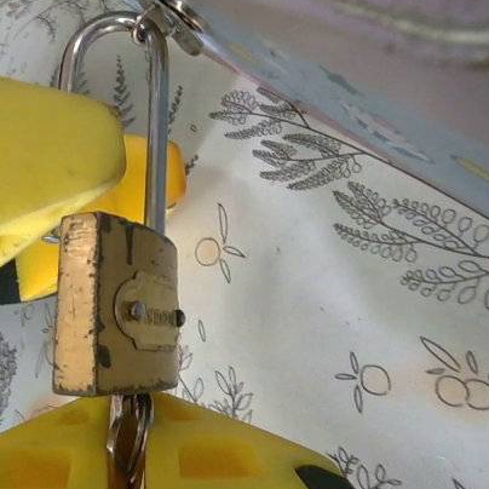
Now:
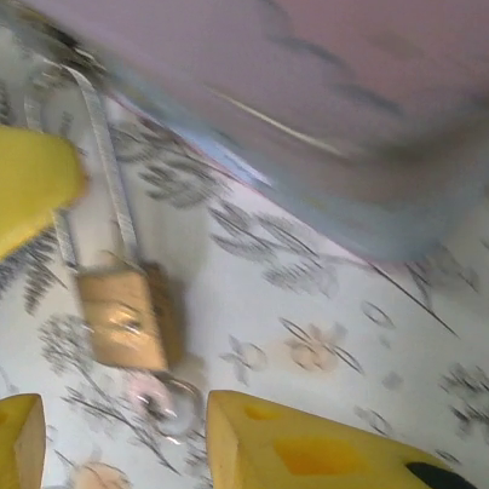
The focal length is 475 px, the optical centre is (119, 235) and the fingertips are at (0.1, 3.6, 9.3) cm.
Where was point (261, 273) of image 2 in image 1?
[398, 275]
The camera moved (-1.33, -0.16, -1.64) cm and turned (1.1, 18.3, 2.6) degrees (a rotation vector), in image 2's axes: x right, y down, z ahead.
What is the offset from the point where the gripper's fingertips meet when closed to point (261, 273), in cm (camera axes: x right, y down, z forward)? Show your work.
Match in image 1: (398, 275)
Lens distortion: small
Corrected for the turn = (398, 275) rotated by (-1.1, -18.3, -2.6) degrees = (223, 271)
Shift in x = 223 - 261 = -38 px
Pixels from centre = 223 - 119 = 104 px
Depth = (focal length · move right - pixels from centre · move ahead) / shift = (475 · (-1.33) - 104 · (-1.64)) / (-38) = (-631.75 - (-170.56)) / (-38) = -461.19 / (-38) = 12.1 cm
Right of the camera = (x - centre x) · depth / focal length = (261 - 119) · 12.1 / 475 = 3.6 cm
Down from the camera = (y - centre y) · depth / focal length = (273 - 235) · 12.1 / 475 = 1.0 cm
Offset = (right, down, depth) - fingertips = (3.6, 1.0, 12.1) - (0.1, 3.6, 9.3) = (3.5, -2.6, 2.8) cm
Would closing now pinch that exact spot? no
